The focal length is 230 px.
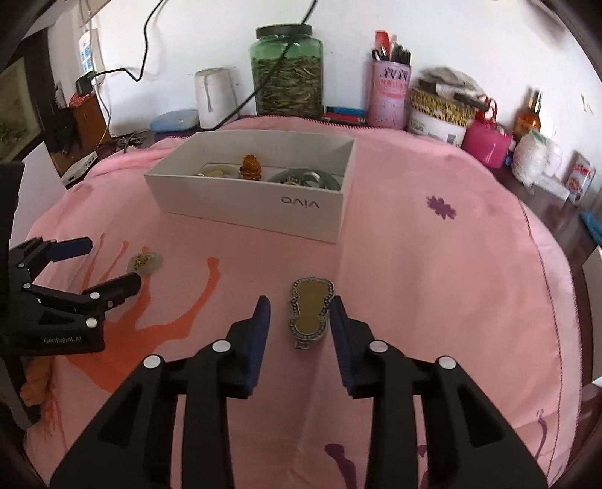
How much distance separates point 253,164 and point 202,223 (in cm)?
7.7

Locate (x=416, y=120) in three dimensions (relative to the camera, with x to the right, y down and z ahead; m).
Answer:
(0.176, -0.189, 0.276)

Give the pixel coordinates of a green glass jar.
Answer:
(288, 71)

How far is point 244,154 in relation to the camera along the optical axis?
0.239 metres

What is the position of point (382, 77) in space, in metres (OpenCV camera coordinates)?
(0.120, -0.242, 0.250)

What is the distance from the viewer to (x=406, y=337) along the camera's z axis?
0.395ft

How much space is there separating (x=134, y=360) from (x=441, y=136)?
0.424 m

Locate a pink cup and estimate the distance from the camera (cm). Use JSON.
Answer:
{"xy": [485, 144], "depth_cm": 24.9}

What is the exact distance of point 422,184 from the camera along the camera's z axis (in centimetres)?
21.8

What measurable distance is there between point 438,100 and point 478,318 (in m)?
0.272

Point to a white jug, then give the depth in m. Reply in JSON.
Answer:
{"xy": [214, 97], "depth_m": 0.321}

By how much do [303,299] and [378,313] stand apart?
0.047 meters

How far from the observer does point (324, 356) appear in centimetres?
11.8

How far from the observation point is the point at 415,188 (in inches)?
8.41

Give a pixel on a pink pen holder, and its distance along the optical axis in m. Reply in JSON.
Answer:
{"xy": [389, 94], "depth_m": 0.265}

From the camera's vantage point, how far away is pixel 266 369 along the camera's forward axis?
0.376 feet

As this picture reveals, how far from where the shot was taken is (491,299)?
12.8 cm

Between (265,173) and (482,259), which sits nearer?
(482,259)

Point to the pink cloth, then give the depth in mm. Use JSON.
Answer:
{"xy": [433, 282], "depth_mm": 143}

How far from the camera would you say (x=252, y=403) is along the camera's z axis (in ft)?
0.334

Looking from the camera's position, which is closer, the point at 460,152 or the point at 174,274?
the point at 174,274

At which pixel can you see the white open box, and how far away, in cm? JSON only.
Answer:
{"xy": [255, 202], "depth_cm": 16.3}

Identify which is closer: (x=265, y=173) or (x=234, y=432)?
(x=234, y=432)
